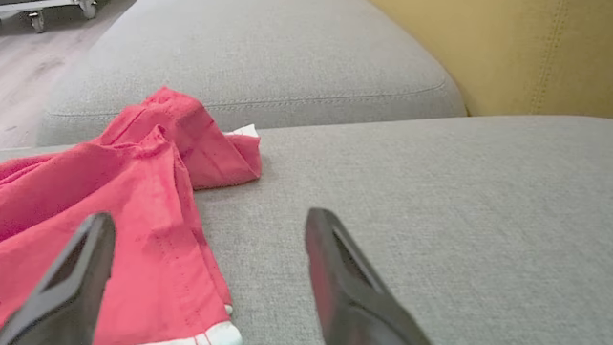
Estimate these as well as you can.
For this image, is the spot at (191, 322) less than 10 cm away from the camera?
no
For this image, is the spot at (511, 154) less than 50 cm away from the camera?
yes
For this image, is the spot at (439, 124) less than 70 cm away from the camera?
yes
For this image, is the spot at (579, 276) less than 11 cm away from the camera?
no
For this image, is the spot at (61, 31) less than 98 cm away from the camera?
no
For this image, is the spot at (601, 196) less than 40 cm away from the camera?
yes
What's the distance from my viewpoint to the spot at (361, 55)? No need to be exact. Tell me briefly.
It's roughly 64 cm from the lens.
